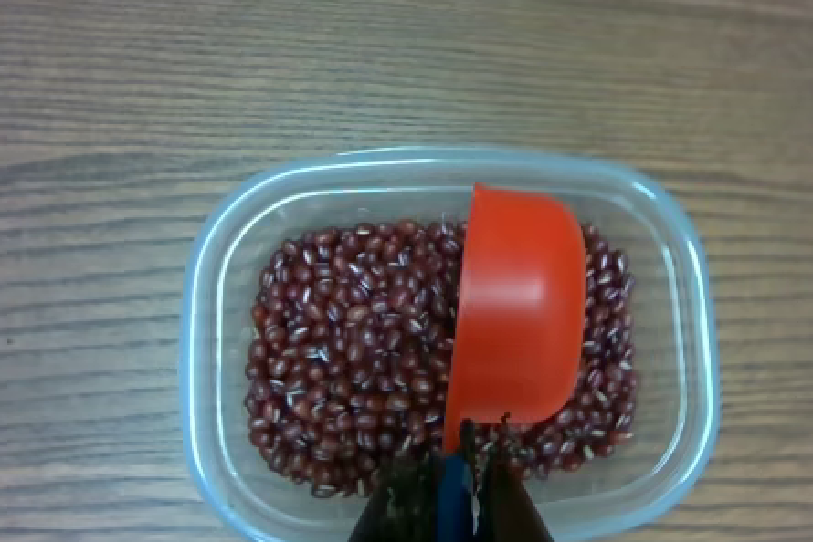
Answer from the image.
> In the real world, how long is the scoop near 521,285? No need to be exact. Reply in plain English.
It's 5 cm long.
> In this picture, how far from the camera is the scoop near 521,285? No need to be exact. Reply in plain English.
That's 13 cm.
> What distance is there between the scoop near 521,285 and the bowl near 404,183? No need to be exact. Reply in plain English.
7 cm or so.
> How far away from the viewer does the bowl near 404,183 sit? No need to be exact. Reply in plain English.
It's roughly 18 cm from the lens.
